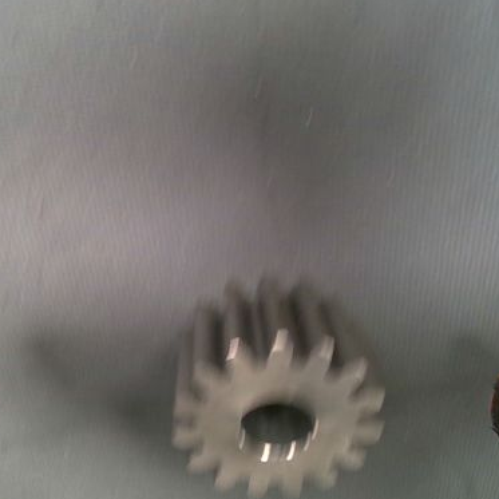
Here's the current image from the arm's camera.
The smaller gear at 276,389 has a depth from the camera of 9.9cm.
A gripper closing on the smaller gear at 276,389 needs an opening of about 4.1cm.
